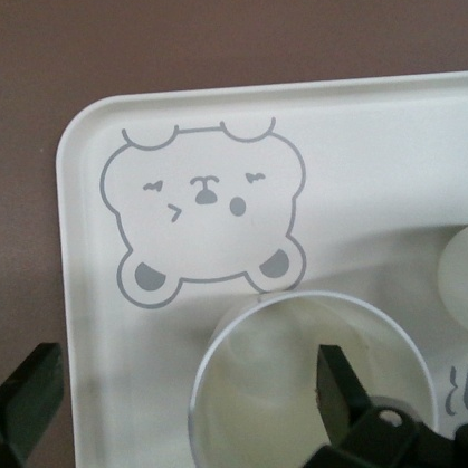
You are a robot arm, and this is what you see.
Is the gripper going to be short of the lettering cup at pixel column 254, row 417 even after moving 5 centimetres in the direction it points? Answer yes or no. No
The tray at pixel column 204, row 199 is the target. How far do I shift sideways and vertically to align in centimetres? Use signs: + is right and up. [0.4, 6.0]
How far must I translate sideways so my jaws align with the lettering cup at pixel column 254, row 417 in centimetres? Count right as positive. 2.8
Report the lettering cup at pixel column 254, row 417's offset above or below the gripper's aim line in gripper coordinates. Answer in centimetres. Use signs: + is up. -4.2
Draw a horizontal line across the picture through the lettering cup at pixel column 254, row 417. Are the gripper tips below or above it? Above
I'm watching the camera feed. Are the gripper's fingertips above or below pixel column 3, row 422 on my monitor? Above
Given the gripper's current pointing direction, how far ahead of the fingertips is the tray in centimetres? 6.0
